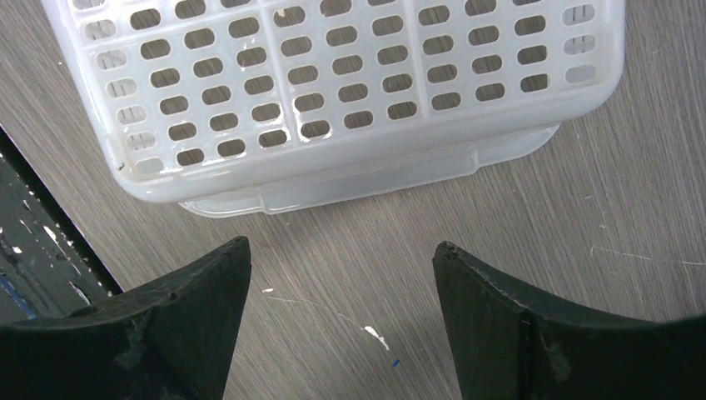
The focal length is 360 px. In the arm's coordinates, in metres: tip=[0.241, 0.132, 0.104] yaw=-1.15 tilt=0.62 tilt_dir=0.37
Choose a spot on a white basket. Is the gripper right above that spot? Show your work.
White basket: pixel (273, 106)
Spot straight below the gripper: (339, 196)
Offset right in the image ~ -0.024 m
Offset up in the image ~ 0.057 m
Image right, in the arm's axes = (cos(yaw), sin(yaw)) = (cos(-1.15), sin(-1.15)) = (0.408, -0.913)
Image up, in the arm's axes = (-sin(yaw), cos(yaw)) = (0.913, 0.408)
Move = offset right * image right + offset up * image up = -0.024 * (0.408, -0.913) + 0.057 * (0.913, 0.408) = (0.042, 0.045) m
New position = tip + move = (0.241, 0.132) + (0.042, 0.045) = (0.283, 0.177) m
Length of the move = sqrt(0.042**2 + 0.045**2) = 0.062 m
Lined up (within 0.02 m)? 0.062 >= 0.02, so no
